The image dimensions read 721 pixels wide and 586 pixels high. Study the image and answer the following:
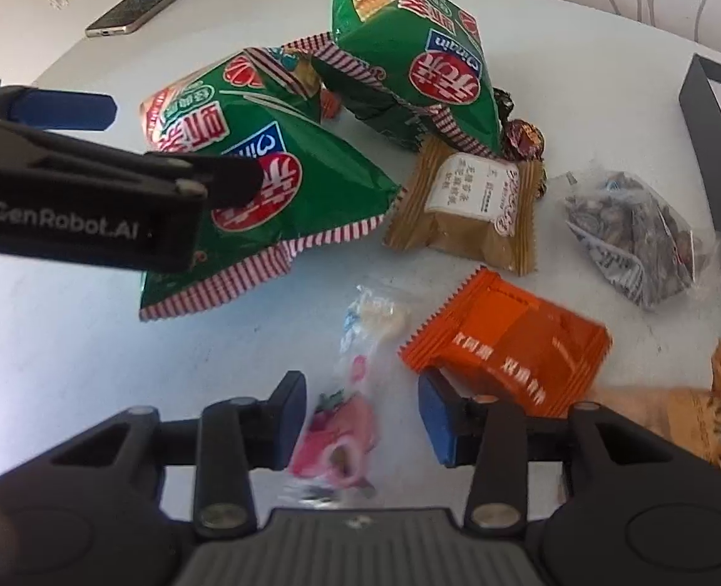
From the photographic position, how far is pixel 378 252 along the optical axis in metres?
0.22

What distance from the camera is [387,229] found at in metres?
0.22

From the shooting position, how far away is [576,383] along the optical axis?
15.5 centimetres

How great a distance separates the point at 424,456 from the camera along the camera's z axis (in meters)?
0.17

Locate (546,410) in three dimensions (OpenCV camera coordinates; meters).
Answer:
(0.064, 0.041, 0.149)

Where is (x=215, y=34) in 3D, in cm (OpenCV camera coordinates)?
(-13.4, -23.6, 36.4)

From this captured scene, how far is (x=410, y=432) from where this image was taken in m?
0.17

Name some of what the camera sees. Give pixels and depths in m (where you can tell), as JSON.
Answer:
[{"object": "clear seed packet", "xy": [639, 241]}, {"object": "orange packet", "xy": [511, 354], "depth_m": 0.159}, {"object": "brown packet", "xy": [470, 213], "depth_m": 0.188}, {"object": "small pink candy packet", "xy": [338, 435]}]

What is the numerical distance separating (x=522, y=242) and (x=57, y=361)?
0.23 m

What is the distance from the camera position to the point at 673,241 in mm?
170

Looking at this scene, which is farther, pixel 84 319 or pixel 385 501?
pixel 84 319

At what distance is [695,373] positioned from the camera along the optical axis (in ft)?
0.55

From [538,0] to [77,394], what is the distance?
0.48 meters

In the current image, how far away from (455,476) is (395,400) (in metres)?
0.04

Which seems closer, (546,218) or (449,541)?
(449,541)

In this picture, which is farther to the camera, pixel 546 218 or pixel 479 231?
pixel 546 218

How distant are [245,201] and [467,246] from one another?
0.320ft

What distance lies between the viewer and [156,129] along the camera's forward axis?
0.557 feet
